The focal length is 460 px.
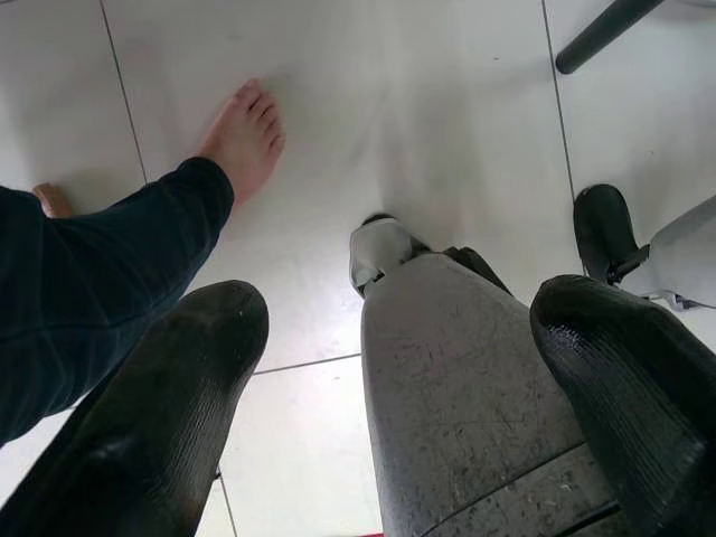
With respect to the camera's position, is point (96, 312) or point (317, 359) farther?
point (317, 359)

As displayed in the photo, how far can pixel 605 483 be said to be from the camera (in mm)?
83

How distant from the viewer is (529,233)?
23.95 inches

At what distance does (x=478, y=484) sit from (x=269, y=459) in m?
0.630

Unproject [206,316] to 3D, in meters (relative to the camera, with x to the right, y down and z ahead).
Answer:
(-0.027, 0.008, 0.077)

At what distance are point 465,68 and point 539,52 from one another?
9.6cm

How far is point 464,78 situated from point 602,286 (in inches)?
22.27

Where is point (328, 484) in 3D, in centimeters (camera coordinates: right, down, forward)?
(-5.3, 31.5, 65.5)

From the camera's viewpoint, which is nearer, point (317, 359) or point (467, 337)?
point (467, 337)

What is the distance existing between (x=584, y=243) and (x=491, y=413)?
556 millimetres

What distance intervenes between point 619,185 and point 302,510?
2.083 ft

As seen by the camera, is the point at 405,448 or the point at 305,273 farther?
the point at 305,273

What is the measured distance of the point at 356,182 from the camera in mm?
602

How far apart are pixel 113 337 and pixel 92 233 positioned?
0.244 feet

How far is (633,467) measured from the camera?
0.229 feet

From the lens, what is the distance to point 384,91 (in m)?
0.591

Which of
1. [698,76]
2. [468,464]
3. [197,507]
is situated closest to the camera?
[197,507]

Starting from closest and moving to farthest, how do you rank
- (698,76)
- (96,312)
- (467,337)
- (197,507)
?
(197,507)
(467,337)
(96,312)
(698,76)

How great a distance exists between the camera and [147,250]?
1.116 feet

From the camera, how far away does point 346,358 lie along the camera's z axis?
63.6cm

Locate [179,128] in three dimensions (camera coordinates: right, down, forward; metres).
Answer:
(-0.248, -0.187, 0.603)

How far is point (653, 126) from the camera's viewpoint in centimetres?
58.1

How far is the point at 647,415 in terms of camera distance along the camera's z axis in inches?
2.60
